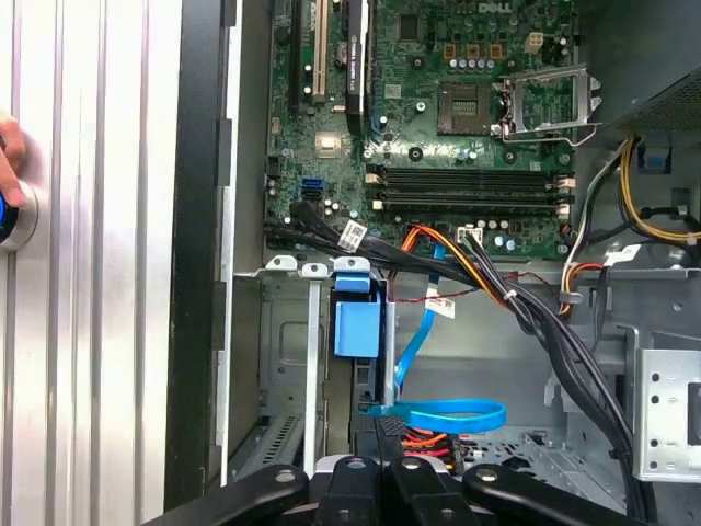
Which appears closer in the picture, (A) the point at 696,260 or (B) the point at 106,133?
(A) the point at 696,260

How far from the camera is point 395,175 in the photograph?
0.340 m

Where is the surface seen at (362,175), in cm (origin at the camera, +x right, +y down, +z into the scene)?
(1.1, -7.4, 35.1)

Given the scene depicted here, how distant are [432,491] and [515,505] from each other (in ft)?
0.068

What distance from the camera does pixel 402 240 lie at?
1.145 ft

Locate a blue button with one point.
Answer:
(1, 210)

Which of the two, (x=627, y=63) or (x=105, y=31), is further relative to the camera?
(x=105, y=31)

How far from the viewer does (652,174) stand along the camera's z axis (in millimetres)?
350

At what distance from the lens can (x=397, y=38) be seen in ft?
1.156

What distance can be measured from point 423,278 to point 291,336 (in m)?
0.126

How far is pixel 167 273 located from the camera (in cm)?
37.7

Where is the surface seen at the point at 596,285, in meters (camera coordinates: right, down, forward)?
(0.177, 0.012, 0.307)

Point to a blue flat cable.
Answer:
[438, 414]

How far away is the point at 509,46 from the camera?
0.346 meters

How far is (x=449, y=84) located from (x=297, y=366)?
262mm

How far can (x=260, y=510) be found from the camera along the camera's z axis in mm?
98

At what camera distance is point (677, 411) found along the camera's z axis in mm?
197

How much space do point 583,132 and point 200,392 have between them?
31.7cm

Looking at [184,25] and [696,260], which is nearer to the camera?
[184,25]
